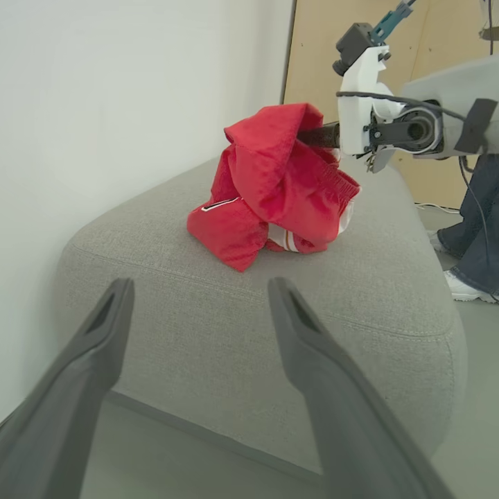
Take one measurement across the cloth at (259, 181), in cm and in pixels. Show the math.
True size ≈ 16.8 cm
Edge pixels: (231, 126), (295, 251)
Size in pixels = √((295 − 231)² + (251 − 126)²) = 140 px
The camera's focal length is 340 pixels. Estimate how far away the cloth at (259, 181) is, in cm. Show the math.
Depth = focal length × true size ÷ size in pixels = 340 × 16.8 ÷ 140 = 40.8 cm
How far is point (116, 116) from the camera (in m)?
0.597
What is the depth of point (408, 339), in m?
0.350
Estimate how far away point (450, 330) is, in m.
0.346
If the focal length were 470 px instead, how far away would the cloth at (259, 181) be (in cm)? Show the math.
Depth = focal length × true size ÷ size in pixels = 470 × 16.8 ÷ 140 = 56.4 cm
